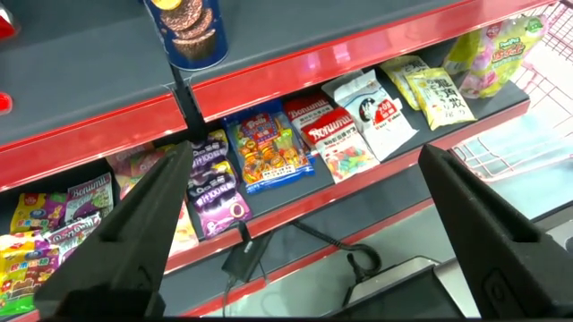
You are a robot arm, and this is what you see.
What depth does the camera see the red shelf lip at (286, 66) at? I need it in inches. 12.3in.
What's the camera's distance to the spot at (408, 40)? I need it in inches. 13.8in.
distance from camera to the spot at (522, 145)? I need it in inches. 54.2in.
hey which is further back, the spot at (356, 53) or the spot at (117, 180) The spot at (117, 180).
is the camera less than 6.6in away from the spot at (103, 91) No.
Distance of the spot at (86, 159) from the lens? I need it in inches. 11.4in.
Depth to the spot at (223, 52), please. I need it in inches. 11.7in.
